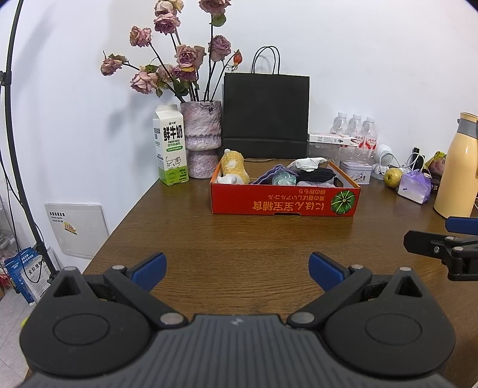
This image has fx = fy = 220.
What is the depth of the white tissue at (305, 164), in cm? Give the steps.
True size ≈ 7.5 cm
Edge pixels: (288, 165), (320, 164)
Apparent size = √((320 - 288)² + (165 - 164)²) = 32 px
Depth = focal length × true size / apparent size = 220 × 7.5 / 32 = 51.6 cm
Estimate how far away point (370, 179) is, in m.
0.71
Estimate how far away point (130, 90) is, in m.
0.67
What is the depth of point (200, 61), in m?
0.48
